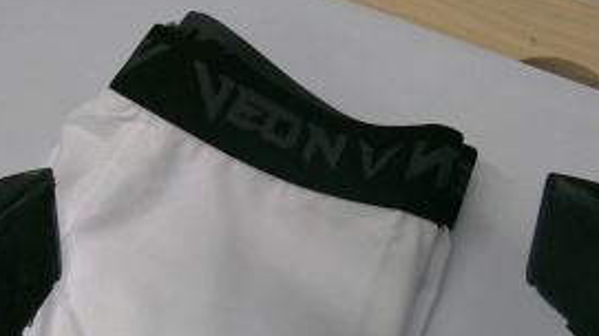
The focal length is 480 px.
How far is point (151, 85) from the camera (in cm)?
20.2
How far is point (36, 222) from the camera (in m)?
0.076
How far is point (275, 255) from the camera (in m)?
0.187
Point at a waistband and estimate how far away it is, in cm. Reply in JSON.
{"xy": [297, 140], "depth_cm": 19.4}
